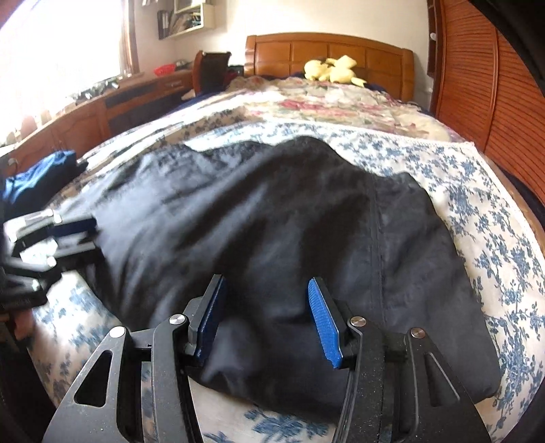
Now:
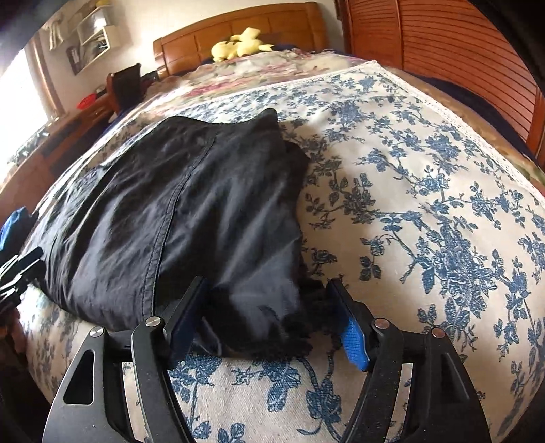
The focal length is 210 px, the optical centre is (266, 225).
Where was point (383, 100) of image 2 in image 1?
[484, 196]
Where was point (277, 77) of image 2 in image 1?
[380, 124]
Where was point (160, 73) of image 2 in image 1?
[246, 70]
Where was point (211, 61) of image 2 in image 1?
[302, 77]
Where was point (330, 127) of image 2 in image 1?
[452, 215]
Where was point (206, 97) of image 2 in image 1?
[308, 116]
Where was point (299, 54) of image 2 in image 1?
[388, 100]
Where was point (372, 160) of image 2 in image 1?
[483, 264]
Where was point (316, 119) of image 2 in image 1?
[442, 201]
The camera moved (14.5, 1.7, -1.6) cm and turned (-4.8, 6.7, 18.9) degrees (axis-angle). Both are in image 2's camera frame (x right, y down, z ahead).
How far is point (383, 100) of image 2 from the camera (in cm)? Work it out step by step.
Same point in image 1: (484, 196)
Lens distortion: too large to triangulate
Depth by eye ≈ 29.9 cm
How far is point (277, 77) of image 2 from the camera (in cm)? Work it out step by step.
Same point in image 1: (380, 124)
Lens distortion: too large to triangulate
Depth by eye ≈ 59.6 cm
